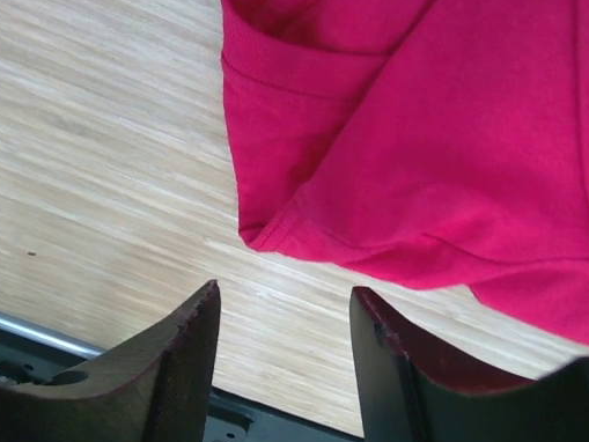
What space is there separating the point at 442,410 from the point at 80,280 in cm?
23.6

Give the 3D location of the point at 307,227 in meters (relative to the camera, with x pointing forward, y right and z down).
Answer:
(0.176, 0.005, 0.003)

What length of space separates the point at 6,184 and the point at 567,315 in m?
0.27

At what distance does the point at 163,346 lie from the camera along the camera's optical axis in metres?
0.09

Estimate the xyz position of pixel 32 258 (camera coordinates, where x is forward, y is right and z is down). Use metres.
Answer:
(0.247, -0.143, 0.021)

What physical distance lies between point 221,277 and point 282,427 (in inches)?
5.28

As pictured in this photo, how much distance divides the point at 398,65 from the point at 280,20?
0.137ft

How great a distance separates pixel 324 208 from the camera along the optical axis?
17.2 centimetres

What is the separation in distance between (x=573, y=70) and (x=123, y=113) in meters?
0.17

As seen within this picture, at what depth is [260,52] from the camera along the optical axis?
0.478 ft

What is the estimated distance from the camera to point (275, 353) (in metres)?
0.26

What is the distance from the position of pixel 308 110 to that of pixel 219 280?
0.11 m

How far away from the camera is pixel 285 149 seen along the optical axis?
177 mm

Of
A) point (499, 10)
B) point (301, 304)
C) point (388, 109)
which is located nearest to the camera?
point (499, 10)

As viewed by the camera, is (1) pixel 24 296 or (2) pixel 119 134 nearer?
(2) pixel 119 134

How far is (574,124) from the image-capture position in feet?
0.51

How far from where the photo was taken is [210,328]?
129 mm

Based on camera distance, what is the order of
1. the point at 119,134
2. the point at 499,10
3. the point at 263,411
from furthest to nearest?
the point at 263,411 > the point at 119,134 > the point at 499,10

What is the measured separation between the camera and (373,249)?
179 millimetres

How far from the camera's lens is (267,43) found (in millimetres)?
143

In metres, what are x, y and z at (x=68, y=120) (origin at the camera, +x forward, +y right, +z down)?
(0.192, -0.095, -0.042)

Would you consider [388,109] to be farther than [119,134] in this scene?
No
